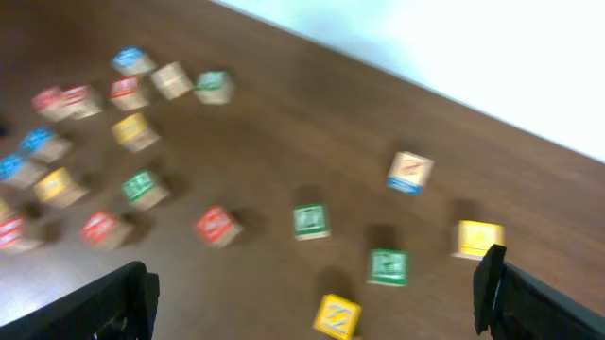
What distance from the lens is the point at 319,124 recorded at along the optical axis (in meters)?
0.39

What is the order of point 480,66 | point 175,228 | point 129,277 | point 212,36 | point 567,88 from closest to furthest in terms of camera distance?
point 129,277, point 567,88, point 480,66, point 175,228, point 212,36

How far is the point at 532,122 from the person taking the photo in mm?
329

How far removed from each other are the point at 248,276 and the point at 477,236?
0.23m

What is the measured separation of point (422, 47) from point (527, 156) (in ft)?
0.54

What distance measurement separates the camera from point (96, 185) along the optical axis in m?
0.40

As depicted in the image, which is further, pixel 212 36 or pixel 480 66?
pixel 212 36

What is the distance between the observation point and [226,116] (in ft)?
1.35

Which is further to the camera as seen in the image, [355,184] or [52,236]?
[52,236]

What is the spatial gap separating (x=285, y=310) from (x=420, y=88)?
304 millimetres

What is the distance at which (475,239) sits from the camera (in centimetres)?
28.0

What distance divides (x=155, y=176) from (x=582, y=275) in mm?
472

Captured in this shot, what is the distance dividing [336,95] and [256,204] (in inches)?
6.77

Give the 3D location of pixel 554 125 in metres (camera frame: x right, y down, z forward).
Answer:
(0.265, -0.046, 0.317)

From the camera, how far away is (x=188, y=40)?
47.7 centimetres

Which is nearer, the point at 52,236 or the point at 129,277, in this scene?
the point at 129,277

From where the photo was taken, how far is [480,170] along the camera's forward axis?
333 mm

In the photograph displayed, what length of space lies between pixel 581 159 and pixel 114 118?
0.58m

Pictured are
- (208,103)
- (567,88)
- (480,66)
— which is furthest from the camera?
(208,103)

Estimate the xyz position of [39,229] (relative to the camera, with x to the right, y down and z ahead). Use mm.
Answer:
(-333, 78, 388)

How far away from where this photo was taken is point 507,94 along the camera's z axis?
32.0cm

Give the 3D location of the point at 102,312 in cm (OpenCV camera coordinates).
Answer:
(-4.5, 3.3, 6.9)

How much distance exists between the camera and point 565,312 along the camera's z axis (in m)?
0.06
